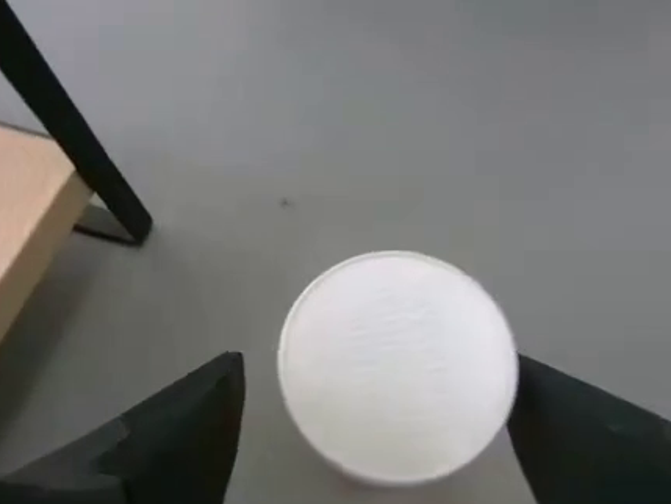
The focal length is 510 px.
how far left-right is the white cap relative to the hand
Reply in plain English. Approximately 0.3 cm right.
